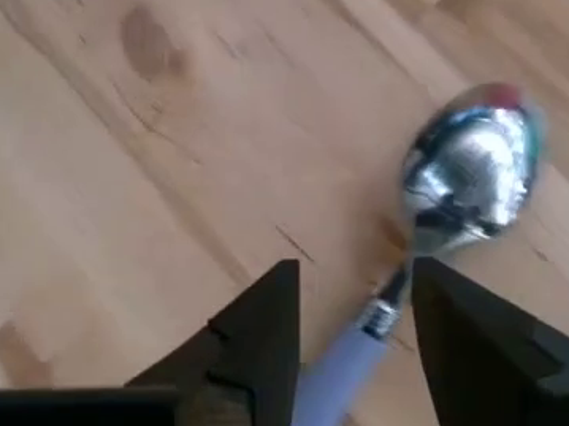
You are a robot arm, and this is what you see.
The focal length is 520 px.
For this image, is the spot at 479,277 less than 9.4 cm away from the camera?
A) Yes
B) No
B
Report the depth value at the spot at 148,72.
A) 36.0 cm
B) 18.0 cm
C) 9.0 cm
B
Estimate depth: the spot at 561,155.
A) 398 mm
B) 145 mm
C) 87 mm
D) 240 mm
B
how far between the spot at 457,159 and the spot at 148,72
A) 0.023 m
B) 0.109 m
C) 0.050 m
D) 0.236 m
B
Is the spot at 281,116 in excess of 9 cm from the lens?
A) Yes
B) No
A
